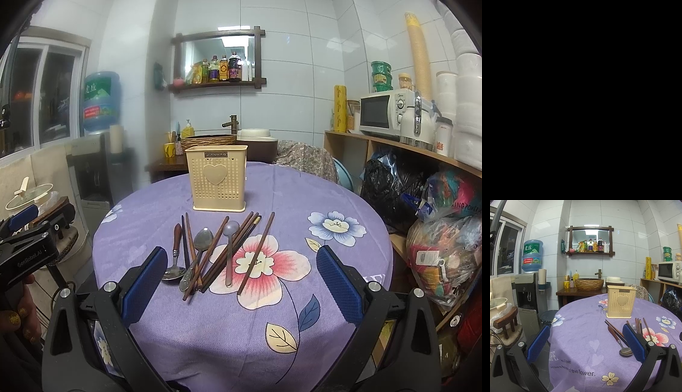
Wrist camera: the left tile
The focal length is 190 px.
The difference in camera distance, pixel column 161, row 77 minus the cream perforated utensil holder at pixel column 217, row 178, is 0.608 metres.
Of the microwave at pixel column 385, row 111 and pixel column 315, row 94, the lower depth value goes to the microwave at pixel column 385, row 111.
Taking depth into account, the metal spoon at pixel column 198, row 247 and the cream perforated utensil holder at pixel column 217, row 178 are 0.173 metres apart.
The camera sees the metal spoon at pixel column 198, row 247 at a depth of 0.318 metres.
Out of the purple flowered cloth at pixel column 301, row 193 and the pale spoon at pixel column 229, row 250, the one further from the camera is the purple flowered cloth.
